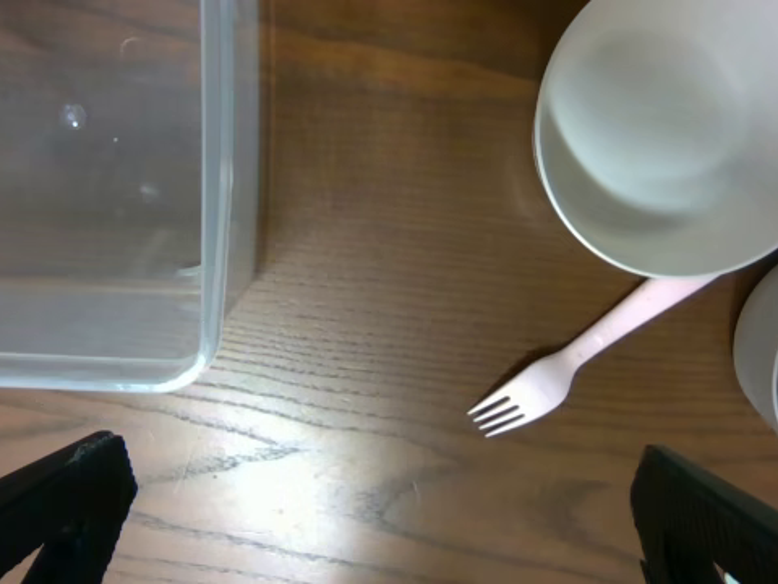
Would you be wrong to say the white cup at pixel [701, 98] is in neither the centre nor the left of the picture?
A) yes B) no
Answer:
B
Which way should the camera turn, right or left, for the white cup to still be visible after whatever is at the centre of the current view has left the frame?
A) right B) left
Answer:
A
